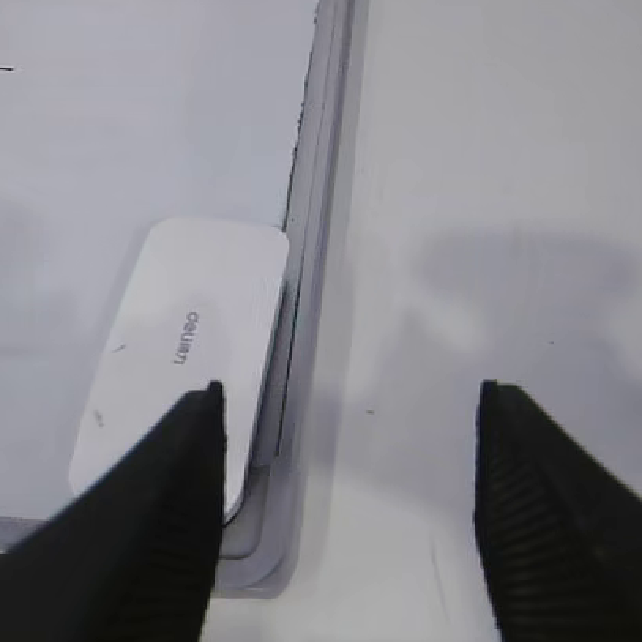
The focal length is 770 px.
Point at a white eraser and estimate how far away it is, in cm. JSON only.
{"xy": [199, 306], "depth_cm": 30.2}
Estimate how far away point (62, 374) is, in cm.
32.1
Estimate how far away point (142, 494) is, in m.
0.087
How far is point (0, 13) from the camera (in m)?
0.452
